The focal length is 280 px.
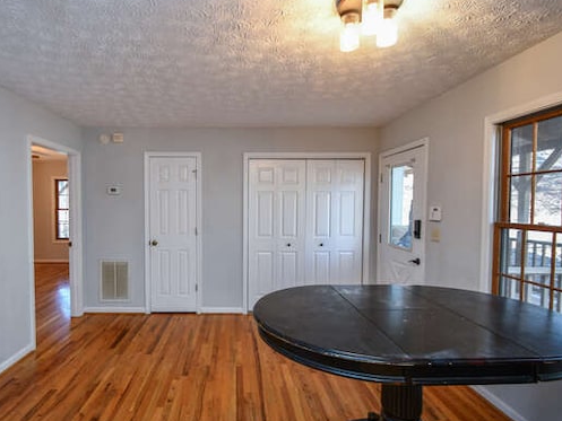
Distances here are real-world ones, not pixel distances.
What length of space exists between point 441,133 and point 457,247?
971 millimetres

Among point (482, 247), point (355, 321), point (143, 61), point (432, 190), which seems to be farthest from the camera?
point (432, 190)

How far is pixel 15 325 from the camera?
7.29ft

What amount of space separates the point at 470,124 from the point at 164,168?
309cm

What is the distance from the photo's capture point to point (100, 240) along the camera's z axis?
3.32 meters

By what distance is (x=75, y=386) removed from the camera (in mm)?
2006

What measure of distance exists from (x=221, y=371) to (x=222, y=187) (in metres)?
2.02

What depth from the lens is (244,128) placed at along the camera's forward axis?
3467 mm

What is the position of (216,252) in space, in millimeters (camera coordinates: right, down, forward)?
(-845, 529, 3520)

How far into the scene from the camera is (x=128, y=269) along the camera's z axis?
3.37 metres

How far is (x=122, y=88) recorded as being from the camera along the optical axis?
217cm

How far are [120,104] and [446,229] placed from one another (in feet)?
10.3

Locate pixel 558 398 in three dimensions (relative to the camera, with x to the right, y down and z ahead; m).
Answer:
(1.51, 1.05, 1.78)

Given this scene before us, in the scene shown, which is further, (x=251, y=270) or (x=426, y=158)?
(x=251, y=270)

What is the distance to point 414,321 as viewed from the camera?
1.34 m

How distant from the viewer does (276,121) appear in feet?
10.6

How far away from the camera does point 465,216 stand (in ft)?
7.75

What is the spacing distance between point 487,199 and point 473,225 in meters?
0.22

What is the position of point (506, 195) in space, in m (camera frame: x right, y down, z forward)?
(1.54, -0.11, 2.16)

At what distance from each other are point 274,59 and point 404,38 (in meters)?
0.75

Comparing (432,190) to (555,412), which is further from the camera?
(432,190)

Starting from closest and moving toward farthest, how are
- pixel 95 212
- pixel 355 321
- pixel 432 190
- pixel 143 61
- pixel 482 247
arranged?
1. pixel 355 321
2. pixel 143 61
3. pixel 482 247
4. pixel 432 190
5. pixel 95 212

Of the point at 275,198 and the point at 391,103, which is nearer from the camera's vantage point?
the point at 391,103
